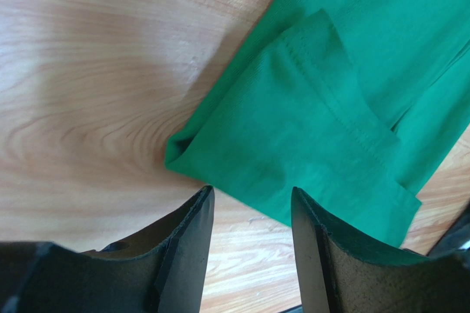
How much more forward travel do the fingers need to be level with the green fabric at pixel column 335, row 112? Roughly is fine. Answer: ~5 cm
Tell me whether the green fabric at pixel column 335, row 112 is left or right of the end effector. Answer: right
